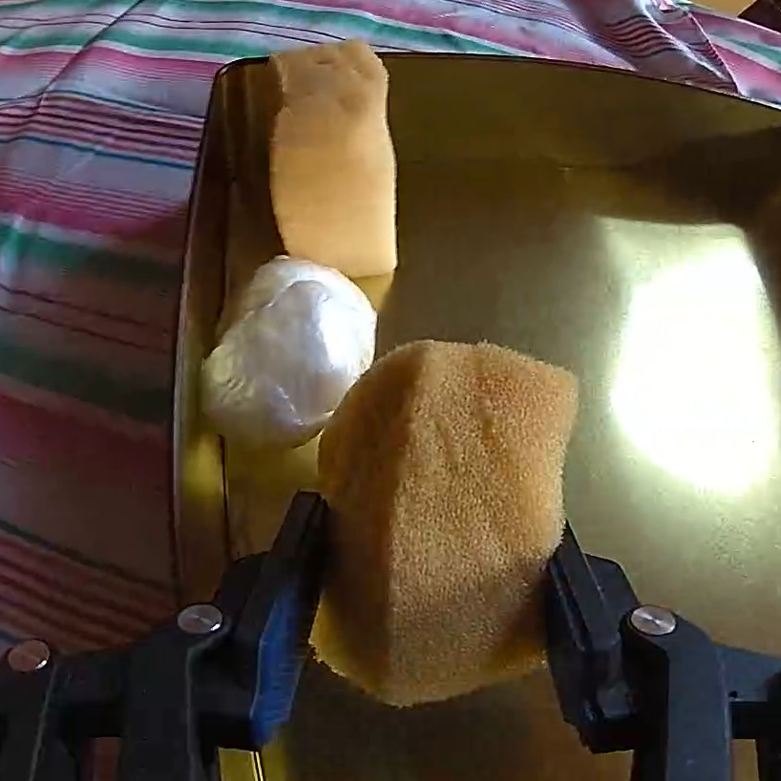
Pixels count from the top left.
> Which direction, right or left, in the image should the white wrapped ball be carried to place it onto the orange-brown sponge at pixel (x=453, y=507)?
Right.
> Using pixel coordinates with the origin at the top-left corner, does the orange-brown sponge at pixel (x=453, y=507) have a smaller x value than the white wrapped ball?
No.
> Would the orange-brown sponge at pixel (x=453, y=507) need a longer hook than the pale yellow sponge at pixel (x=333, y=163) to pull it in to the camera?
No.
